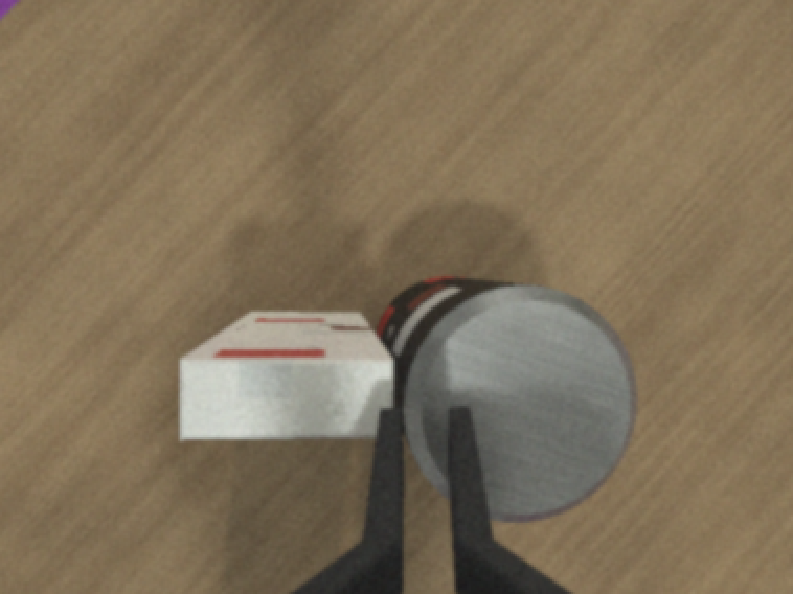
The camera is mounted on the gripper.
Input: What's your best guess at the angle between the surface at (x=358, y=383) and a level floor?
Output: 0 degrees
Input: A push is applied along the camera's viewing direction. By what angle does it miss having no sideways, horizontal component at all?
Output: 7 degrees
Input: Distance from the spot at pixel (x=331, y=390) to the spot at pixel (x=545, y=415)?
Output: 2.4 inches
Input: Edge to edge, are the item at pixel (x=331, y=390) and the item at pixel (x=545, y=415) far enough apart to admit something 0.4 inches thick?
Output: no
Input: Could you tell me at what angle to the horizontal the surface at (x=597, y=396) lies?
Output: 0 degrees
